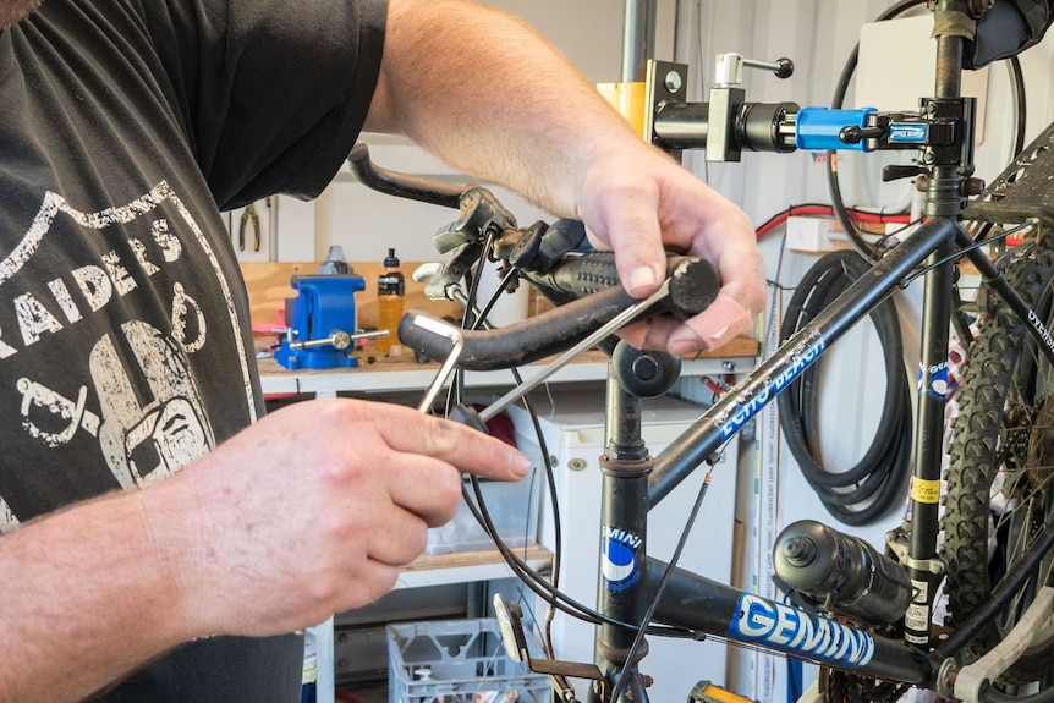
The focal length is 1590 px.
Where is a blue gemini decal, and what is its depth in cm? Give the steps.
Location: (800, 632)
Endpoints: (735, 615), (873, 653)
Apparent size = √((873 − 735)² + (653 − 615)²) = 143 px
True size ≈ 13.9 cm
Depth = focal length × true size / apparent size = 1590 × 13.9 / 143 = 154.6 cm
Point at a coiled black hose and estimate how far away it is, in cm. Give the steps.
Location: (803, 405)
Endpoints: (828, 256), (865, 522)
Apparent size = √((865 − 828)² + (522 − 256)²) = 269 px
True size ≈ 41.3 cm
Depth = focal length × true size / apparent size = 1590 × 41.3 / 269 = 244.1 cm
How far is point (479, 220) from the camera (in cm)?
121.8
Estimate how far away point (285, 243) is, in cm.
275.2
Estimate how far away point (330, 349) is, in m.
2.383
